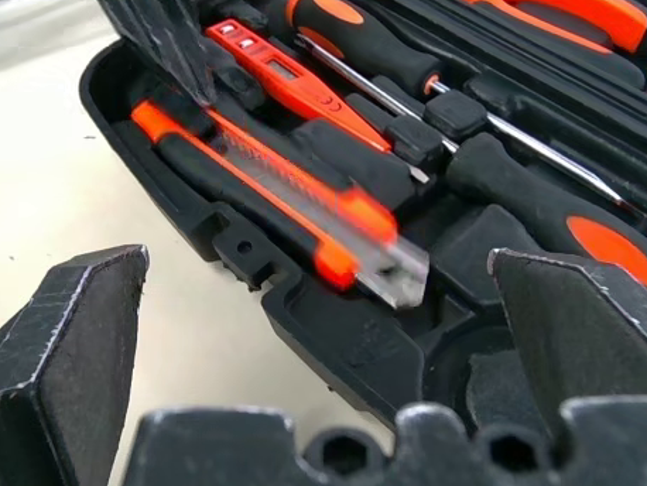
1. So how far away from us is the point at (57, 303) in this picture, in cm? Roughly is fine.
Roughly 7 cm from the viewpoint.
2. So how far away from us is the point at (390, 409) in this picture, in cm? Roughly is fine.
Roughly 15 cm from the viewpoint.
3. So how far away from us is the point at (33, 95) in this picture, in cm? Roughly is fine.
Roughly 26 cm from the viewpoint.
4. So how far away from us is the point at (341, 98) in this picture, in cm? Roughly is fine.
Roughly 23 cm from the viewpoint.
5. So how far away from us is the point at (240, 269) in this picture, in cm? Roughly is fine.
Roughly 17 cm from the viewpoint.
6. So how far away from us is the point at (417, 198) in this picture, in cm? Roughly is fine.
Roughly 20 cm from the viewpoint.
